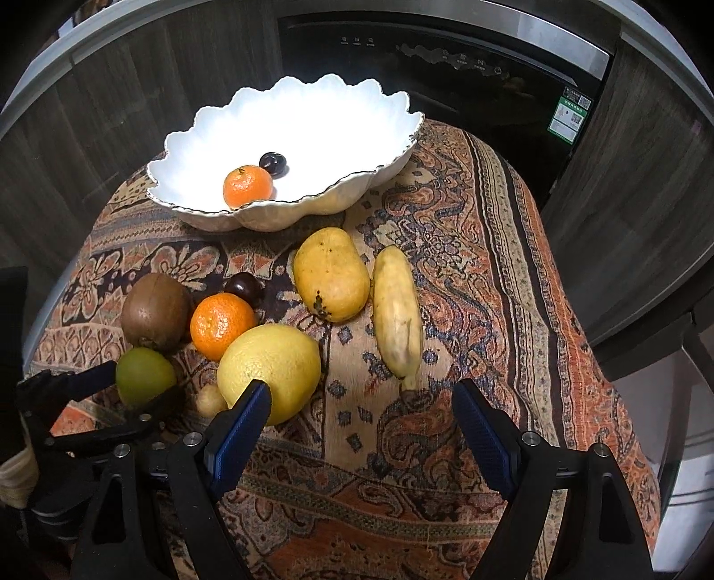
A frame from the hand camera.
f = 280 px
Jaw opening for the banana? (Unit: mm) 29 mm.
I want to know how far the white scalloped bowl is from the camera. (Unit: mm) 279 mm.
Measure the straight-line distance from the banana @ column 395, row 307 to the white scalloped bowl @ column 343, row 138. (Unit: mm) 232 mm.
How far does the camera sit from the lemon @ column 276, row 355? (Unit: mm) 128 mm.
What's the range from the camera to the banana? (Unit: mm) 166 mm.
